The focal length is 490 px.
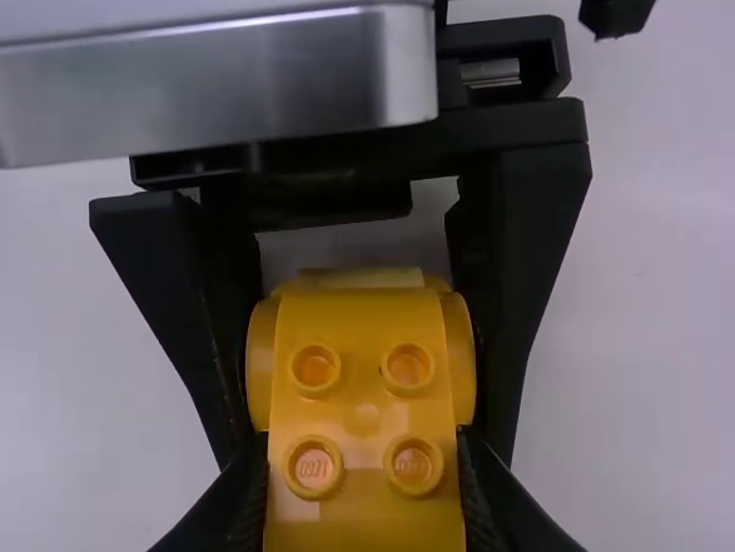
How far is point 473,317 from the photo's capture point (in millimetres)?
111

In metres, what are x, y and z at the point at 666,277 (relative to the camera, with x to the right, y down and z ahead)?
(0.093, 0.000, 0.153)

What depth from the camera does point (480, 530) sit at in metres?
0.07

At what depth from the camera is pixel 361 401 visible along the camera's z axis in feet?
0.28

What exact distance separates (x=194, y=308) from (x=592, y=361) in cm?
11.0

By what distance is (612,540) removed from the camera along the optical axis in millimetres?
120

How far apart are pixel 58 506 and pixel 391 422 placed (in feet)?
0.34

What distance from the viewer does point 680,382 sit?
137mm

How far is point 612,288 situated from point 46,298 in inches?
7.11

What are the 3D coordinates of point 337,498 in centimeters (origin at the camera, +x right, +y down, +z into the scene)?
(-0.5, 3.6, 7.8)

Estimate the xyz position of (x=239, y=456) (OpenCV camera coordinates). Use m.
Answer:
(-0.021, 0.030, 0.080)

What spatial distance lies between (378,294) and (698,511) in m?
0.10

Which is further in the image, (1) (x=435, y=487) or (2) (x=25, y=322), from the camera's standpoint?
(2) (x=25, y=322)

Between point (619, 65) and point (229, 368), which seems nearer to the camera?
point (229, 368)

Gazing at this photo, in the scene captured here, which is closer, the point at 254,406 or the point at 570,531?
the point at 254,406

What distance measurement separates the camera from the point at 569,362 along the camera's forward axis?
0.464 ft

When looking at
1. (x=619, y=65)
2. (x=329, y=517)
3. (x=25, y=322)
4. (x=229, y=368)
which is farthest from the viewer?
(x=619, y=65)

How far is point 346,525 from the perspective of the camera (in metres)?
0.08

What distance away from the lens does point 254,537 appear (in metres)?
0.07

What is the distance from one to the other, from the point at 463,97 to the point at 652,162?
4.58 inches

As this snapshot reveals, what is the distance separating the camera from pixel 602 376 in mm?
139

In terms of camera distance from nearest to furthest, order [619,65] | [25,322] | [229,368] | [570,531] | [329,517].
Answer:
[329,517] → [229,368] → [570,531] → [25,322] → [619,65]

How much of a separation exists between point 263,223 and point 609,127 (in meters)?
0.13
